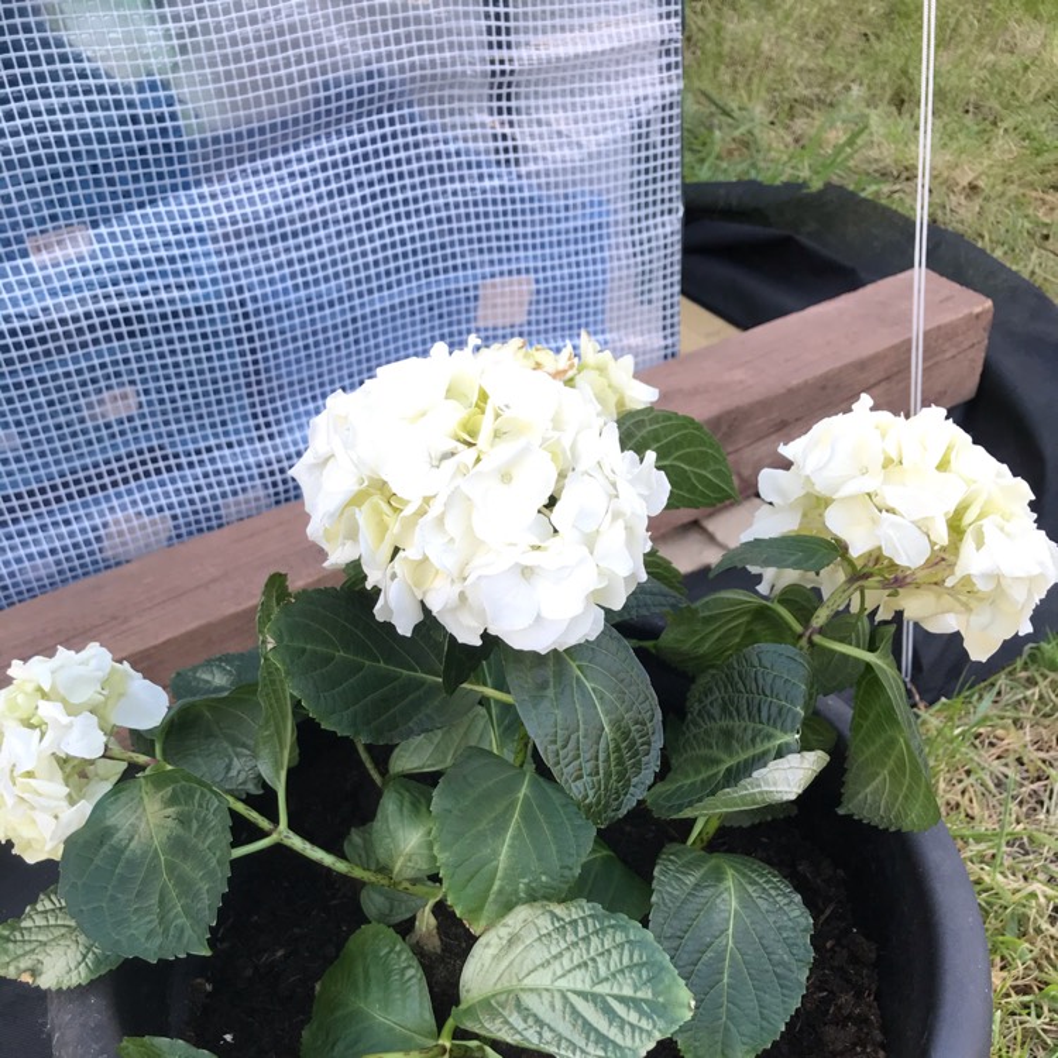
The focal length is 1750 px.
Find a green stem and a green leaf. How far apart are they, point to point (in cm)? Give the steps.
Green stem: at (287, 837), depth ~ 78.2 cm
Green leaf: at (274, 691), depth ~ 76.6 cm
Offset across the image ~ 6.7 cm
Depth offset = 78.2 - 76.6 = 1.6 cm
Total distance = sqrt(offset across the image**2 + depth offset**2) = sqrt(6.7**2 + 1.6**2) = 6.9 cm
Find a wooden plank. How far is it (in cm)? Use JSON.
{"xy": [823, 370], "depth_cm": 141.1}
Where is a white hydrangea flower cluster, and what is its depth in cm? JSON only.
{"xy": [488, 490], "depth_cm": 67.6}
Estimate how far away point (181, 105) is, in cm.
114.0
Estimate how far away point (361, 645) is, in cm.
77.1
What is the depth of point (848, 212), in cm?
190.1
